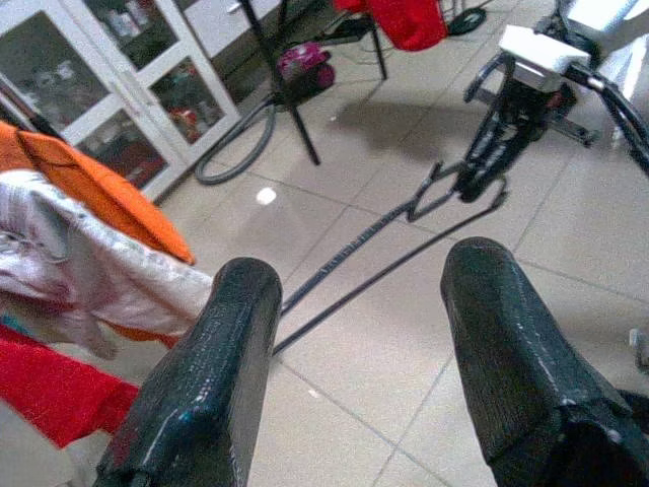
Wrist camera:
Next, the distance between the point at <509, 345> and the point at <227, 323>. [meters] 0.049 meters
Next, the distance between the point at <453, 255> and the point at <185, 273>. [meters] 0.702 meters
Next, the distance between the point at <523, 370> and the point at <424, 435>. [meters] 0.927 meters
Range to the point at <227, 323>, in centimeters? 7.3 centimeters
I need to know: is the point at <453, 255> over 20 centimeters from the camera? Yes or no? no
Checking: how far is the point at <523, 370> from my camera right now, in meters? 0.067 meters
